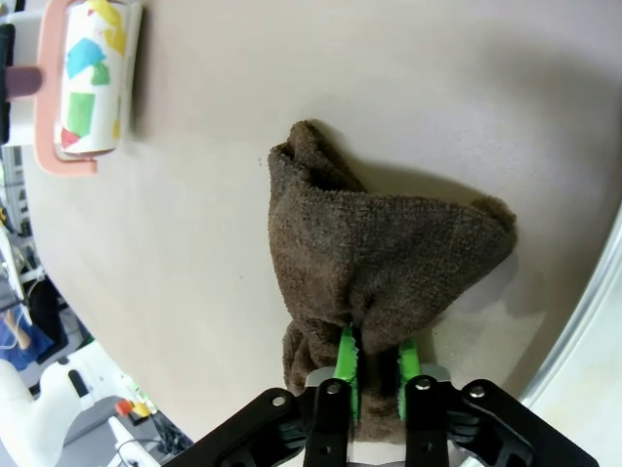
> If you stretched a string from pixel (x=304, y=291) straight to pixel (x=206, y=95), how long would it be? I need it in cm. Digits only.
12.5
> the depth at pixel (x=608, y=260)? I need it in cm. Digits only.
9.2
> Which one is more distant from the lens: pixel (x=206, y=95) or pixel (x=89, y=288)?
pixel (x=89, y=288)
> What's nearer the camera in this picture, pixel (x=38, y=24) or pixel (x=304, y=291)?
pixel (x=304, y=291)
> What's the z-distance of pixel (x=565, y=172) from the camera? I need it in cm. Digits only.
10.3
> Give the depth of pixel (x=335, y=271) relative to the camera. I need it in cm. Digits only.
12.3
